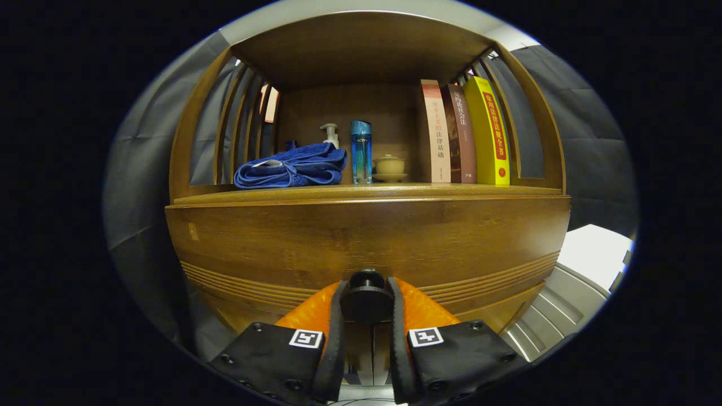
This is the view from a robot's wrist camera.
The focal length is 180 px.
Query: What's the 3D distance the counter at (366, 193) to the spot at (388, 180) (cm)? No need to be exact. Answer in JSON.
Result: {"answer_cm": 32}
Query: Camera-to-spot at (359, 200) range (cm)? No need to be exact. Answer in JSON.
Result: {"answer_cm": 14}
Query: Next: depth of the spot at (388, 180) minus depth of the counter at (366, 193). Use cm. No need to be exact. Answer in JSON.
Result: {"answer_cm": 30}
Query: How far is the white pump bottle at (331, 135) from where the picture was taken (cm)? No need to be exact. Answer in JSON.
Result: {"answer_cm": 46}
Query: Where along the depth axis is the spot at (330, 229), counting from the camera (cm)? No need to be exact. Answer in JSON.
Result: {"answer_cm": 14}
Query: The drawer at (366, 242) is how far from the blue bottle at (361, 152) (cm)? No need to be exact. Answer in JSON.
Result: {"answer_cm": 36}
Query: Quick one: how much further out is the small lidded cup at (390, 166) than the drawer at (366, 242) (cm)? No need to be exact. Answer in JSON.
Result: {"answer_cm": 29}
Query: Is the blue bottle at (361, 152) more in the foreground than the spot at (289, 229)? Answer in JSON.
Result: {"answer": false}
